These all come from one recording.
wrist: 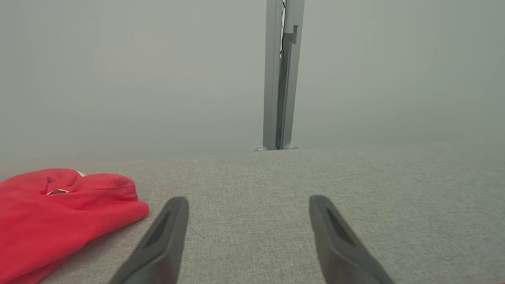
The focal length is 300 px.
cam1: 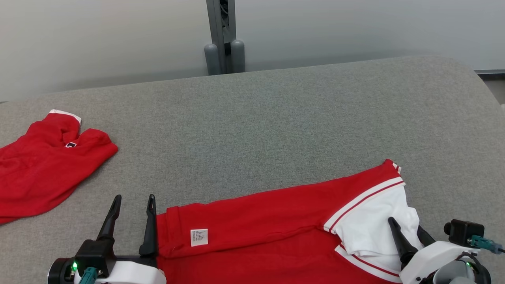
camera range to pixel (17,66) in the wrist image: 60 centimetres
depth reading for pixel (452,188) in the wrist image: 32 centimetres
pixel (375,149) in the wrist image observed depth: 42 centimetres
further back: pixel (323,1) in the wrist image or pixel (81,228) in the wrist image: pixel (323,1) in the wrist image
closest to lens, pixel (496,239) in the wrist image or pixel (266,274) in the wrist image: pixel (266,274) in the wrist image
